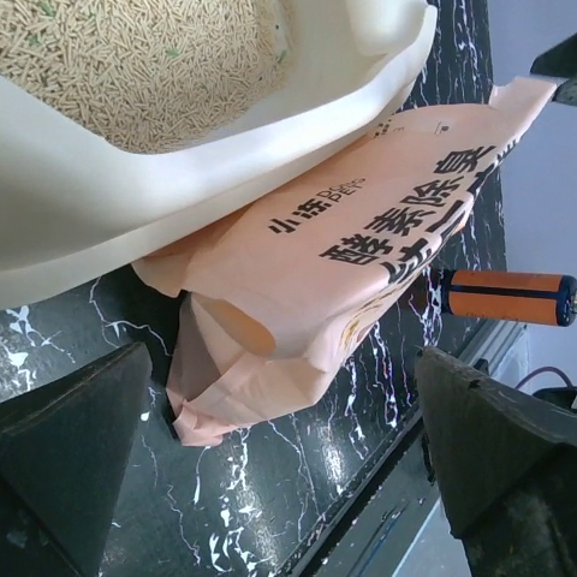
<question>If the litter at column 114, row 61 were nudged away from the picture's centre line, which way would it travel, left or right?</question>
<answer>Left.</answer>
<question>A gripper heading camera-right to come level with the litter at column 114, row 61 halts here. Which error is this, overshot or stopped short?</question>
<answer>Overshot.</answer>
